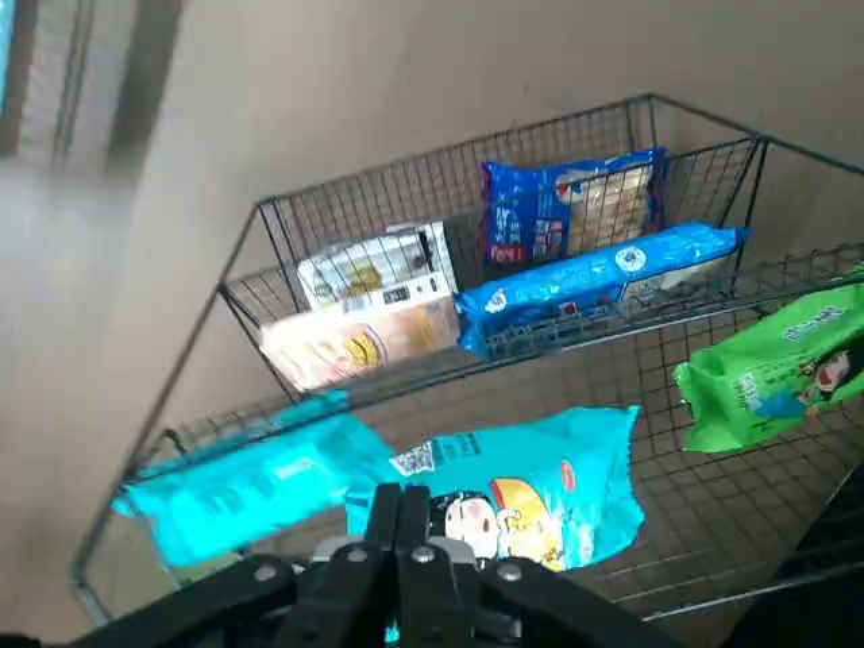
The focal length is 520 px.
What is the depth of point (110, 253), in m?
0.575
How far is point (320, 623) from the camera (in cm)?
8.0
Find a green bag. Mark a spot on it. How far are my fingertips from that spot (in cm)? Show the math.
Where the fingertips would meet: pixel (405, 509), depth ≈ 15.6 cm
Green bag: pixel (751, 385), depth ≈ 22.8 cm
Ahead = object depth - fingertip depth = 22.8 - 15.6 = 7.2 cm
Right of the fingertips ≈ 14.8 cm
Down from the fingertips ≈ -2.9 cm
Distance = sqrt(ahead^2 + right^2 + down^2) = sqrt(7.2^2 + 14.8^2 + (-2.9)^2) = 16.7 cm
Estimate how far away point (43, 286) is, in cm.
58.4
